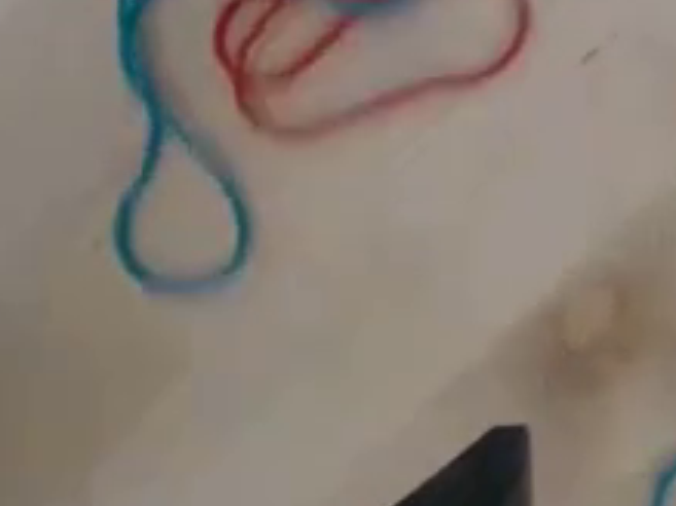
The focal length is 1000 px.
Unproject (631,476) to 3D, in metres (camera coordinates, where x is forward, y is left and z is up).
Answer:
(0.223, -0.068, -0.052)

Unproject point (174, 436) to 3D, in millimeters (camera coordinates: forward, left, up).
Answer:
(260, 39, -46)

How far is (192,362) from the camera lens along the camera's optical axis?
258mm

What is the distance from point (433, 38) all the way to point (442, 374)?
0.258 feet

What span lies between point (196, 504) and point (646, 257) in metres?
0.128

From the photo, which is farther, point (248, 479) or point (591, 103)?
point (248, 479)

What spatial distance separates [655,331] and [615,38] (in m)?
0.067

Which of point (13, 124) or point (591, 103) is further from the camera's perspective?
point (13, 124)

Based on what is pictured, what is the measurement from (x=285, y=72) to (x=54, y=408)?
0.341 ft

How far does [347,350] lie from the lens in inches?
9.64

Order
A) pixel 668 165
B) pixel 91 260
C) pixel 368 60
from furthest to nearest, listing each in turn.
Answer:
1. pixel 91 260
2. pixel 368 60
3. pixel 668 165

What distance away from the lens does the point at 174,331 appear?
0.259 m

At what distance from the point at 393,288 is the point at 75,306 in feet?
0.269

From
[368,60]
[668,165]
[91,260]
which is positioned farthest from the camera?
[91,260]

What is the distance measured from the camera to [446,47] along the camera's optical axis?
23.3cm

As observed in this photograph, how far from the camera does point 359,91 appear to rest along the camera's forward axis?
0.241 m

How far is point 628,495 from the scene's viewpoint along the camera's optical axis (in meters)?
0.224

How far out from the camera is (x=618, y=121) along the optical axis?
221 mm

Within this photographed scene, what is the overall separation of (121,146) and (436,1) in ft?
0.280

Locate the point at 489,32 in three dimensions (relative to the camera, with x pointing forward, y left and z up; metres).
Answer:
(0.230, -0.035, 0.051)

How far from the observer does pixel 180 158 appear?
0.840 ft

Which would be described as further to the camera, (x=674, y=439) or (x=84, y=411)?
(x=84, y=411)

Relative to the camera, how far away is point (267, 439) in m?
0.253
